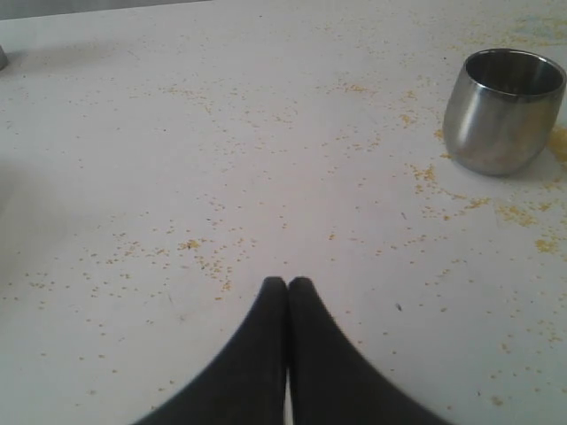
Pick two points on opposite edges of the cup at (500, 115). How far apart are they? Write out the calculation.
Real size: about 9.3 cm
Opposite edges: (480, 173), (523, 51)
Size in pixels = sqrt((523 - 480)^2 + (173 - 51)^2) = 129 px
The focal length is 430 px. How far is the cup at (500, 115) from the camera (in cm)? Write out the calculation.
Distance from the camera = focal length * real size / size in pixels = 430 * 9.3 / 129 = 31.0 cm
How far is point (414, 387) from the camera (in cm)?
22.6
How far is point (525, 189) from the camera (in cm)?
33.1
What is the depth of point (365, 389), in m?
0.07
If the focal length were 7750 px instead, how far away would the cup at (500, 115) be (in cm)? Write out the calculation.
Distance from the camera = focal length * real size / size in pixels = 7750 * 9.3 / 129 = 558.7 cm
